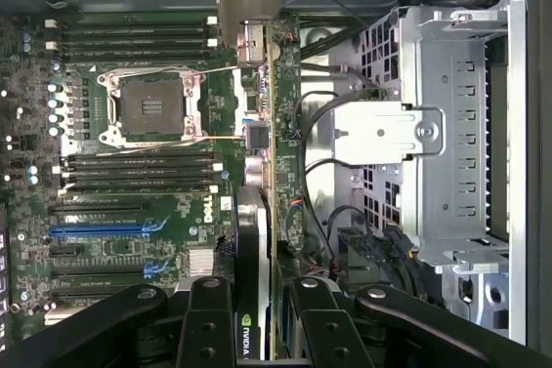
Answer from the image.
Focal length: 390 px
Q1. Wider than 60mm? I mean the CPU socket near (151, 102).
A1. yep

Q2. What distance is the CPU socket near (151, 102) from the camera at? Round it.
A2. Approximately 14in.

